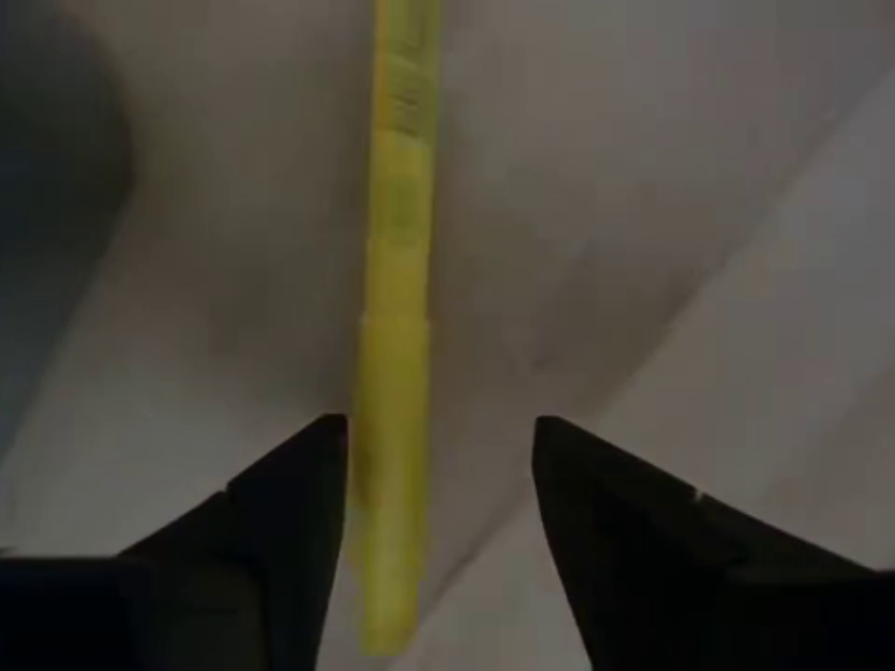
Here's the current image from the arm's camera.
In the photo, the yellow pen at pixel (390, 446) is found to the left of the gripper.
